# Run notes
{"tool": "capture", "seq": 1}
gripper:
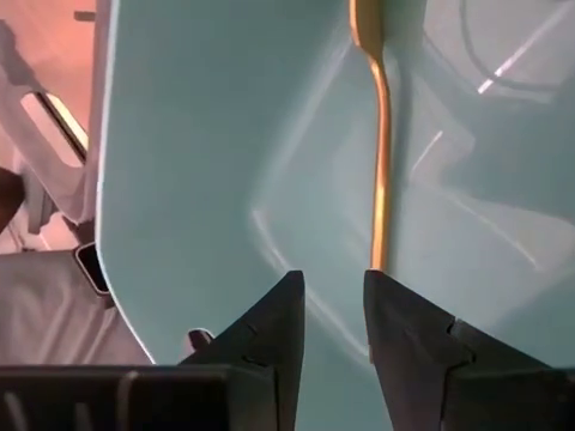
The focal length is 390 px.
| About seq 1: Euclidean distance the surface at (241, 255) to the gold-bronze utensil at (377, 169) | 86 mm |
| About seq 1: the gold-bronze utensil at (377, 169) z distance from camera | 150 mm |
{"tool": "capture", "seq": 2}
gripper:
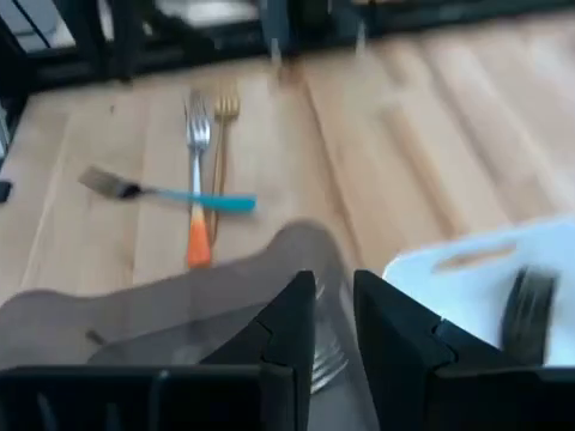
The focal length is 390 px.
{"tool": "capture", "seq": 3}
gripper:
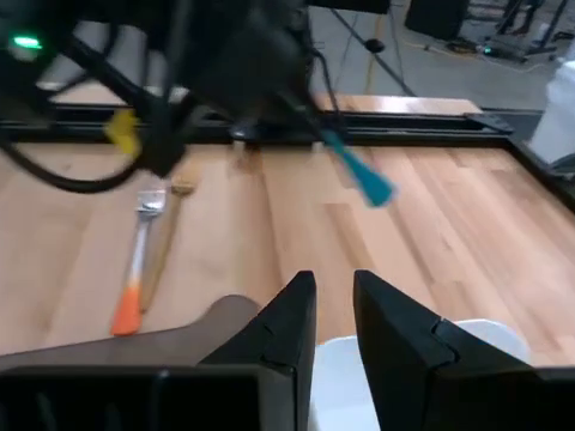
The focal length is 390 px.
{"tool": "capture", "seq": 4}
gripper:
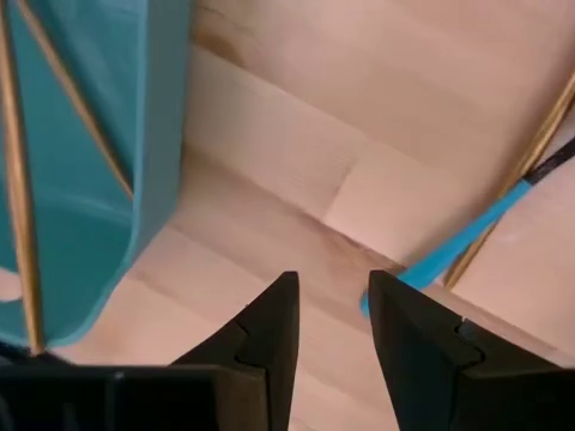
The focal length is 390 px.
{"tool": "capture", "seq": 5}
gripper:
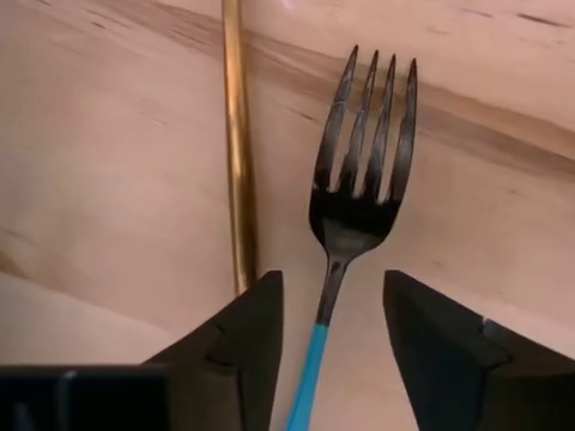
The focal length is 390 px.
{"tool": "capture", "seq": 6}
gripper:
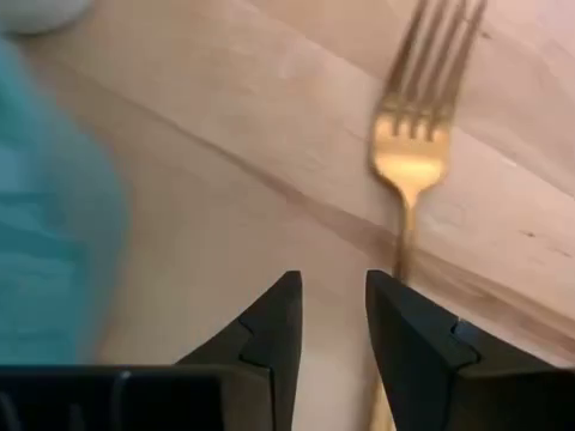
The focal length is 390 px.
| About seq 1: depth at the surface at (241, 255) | 200 mm |
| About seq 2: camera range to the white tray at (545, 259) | 243 mm |
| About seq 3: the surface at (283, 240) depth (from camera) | 402 mm |
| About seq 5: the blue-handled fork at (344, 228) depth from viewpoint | 107 mm |
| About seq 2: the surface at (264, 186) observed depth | 372 mm |
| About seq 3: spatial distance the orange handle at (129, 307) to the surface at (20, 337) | 77 mm |
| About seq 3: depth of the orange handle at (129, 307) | 323 mm |
